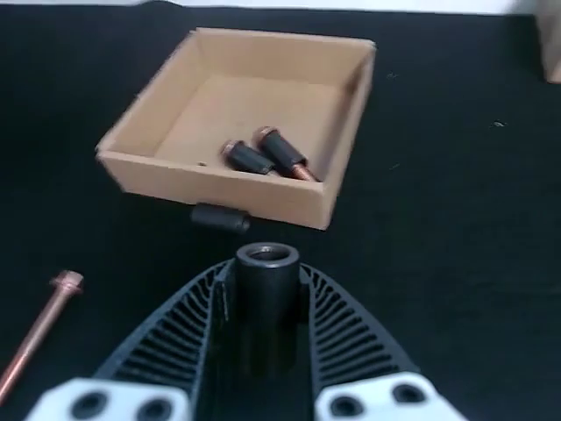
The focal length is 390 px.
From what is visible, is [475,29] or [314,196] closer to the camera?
[314,196]

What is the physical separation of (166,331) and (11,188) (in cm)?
30.0

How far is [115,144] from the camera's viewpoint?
0.29 metres

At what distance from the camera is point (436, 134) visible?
30.4 centimetres

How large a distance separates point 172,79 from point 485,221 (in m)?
0.26

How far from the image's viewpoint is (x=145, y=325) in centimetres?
9.5

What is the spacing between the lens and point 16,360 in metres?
0.22

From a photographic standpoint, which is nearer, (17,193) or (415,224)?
(415,224)

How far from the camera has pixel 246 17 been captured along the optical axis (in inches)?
17.92

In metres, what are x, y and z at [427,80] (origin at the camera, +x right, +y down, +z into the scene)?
(0.120, -0.114, 0.347)

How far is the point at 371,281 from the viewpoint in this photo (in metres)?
0.23

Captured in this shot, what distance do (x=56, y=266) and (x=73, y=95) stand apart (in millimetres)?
208

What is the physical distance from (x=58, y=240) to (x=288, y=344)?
0.736 ft

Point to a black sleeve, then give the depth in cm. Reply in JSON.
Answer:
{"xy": [262, 306], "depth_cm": 12.0}

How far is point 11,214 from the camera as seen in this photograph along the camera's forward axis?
0.30 m

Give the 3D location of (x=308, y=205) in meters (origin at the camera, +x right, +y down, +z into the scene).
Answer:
(0.011, -0.003, 0.243)

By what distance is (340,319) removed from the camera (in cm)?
10.4

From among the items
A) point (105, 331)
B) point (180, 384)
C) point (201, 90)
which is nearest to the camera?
point (180, 384)
